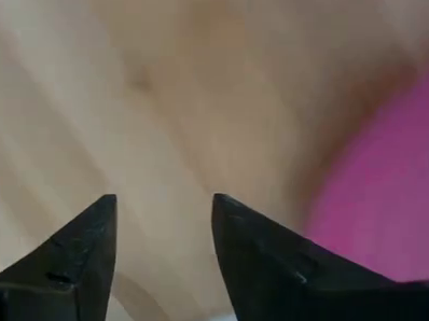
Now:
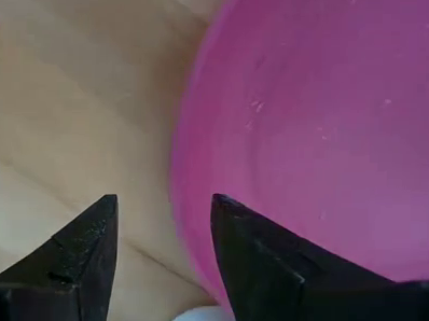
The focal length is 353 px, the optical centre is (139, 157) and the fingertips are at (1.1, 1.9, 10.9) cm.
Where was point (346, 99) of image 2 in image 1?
out of view
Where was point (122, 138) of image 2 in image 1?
[281, 132]
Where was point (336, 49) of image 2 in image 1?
out of view
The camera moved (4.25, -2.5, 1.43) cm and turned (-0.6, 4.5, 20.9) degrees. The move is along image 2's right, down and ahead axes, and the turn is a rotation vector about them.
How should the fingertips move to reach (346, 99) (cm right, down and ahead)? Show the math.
In image 1: out of view, so can't triangulate
Estimated depth ≈ 12.8 cm
Right of the camera = (x − centre x) × depth ÷ focal length = (346 − 139) × 12.8 ÷ 353 = 7.5 cm
Down from the camera = (y − centre y) × depth ÷ focal length = (99 − 157) × 12.8 ÷ 353 = -2.1 cm
Offset = (right, down, depth) − fingertips = (7.5, -2.1, 12.8) − (1.1, 1.9, 10.9) = (6.4, -4.0, 1.9) cm
Is that point where the fingertips would close? no
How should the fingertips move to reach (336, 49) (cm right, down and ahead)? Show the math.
In image 1: out of view, so can't triangulate
Estimated depth ≈ 12.1 cm
Right of the camera = (x − centre x) × depth ÷ focal length = (336 − 139) × 12.1 ÷ 353 = 6.8 cm
Down from the camera = (y − centre y) × depth ÷ focal length = (49 − 157) × 12.1 ÷ 353 = -3.7 cm
Offset = (right, down, depth) − fingertips = (6.8, -3.7, 12.1) − (1.1, 1.9, 10.9) = (5.7, -5.6, 1.2) cm
Is that point where the fingertips would close? no
